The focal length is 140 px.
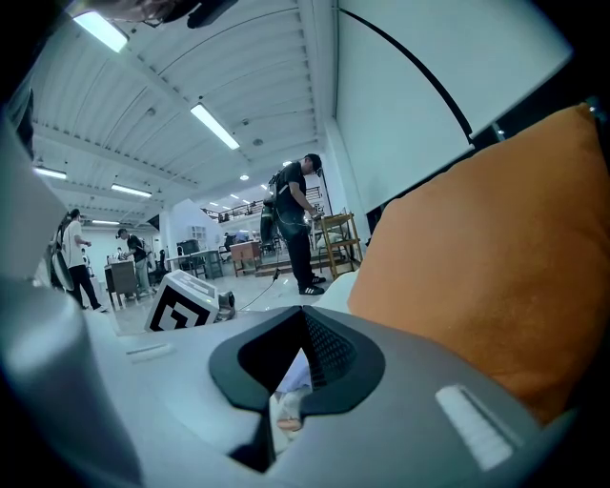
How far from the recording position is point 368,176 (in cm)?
153.2

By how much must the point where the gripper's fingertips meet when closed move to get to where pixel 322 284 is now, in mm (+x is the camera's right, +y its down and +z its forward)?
(255, 482, 1642)

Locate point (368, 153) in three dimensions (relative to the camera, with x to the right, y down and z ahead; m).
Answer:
(0.710, -0.952, 1.339)

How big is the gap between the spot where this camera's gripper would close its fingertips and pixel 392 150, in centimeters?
129.7

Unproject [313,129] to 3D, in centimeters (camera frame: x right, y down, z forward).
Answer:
(23.0, -250.6, 272.2)

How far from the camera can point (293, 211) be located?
58.67 inches

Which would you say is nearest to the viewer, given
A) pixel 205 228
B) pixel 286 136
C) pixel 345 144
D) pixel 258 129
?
pixel 345 144

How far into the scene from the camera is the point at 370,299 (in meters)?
0.35

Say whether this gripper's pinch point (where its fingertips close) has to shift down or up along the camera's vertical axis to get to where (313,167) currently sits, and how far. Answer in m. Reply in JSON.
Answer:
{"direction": "up", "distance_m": 0.883}

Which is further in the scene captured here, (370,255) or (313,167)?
(313,167)

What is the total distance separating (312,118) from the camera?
2396mm

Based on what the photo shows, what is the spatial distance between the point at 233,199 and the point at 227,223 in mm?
869

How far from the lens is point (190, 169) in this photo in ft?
9.78

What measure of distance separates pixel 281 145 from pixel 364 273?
12.282 ft

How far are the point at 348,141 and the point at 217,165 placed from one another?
335.4 centimetres

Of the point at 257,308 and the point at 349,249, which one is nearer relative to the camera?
the point at 257,308

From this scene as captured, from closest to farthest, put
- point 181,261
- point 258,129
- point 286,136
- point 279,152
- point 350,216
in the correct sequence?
point 350,216 → point 258,129 → point 286,136 → point 279,152 → point 181,261

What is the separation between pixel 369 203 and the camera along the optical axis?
1.72 m

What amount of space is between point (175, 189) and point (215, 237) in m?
2.33

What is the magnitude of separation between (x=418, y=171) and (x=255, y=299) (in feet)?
6.40

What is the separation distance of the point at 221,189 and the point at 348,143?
424.4 centimetres

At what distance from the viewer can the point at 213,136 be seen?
7.512ft

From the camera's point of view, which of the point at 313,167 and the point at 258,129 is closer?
the point at 313,167

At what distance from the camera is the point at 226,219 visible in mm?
4658

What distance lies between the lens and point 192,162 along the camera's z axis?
2.81 metres

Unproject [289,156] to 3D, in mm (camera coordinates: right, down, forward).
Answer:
(-345, -2176, 3366)

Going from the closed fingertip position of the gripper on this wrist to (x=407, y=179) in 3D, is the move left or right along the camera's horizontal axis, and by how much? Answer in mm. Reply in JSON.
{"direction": "right", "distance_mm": 735}
